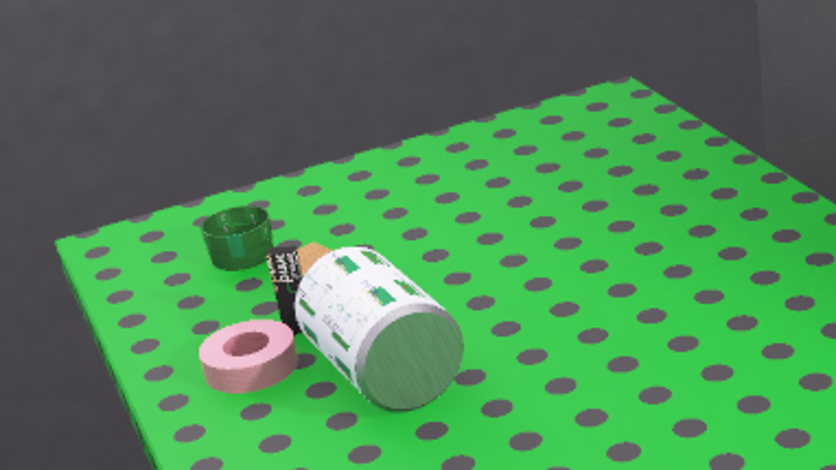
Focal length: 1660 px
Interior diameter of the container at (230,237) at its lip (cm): 5.0cm
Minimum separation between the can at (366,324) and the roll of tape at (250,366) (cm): 0.9cm
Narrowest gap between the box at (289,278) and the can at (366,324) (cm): 3.3cm
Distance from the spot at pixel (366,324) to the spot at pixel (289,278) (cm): 13.7cm
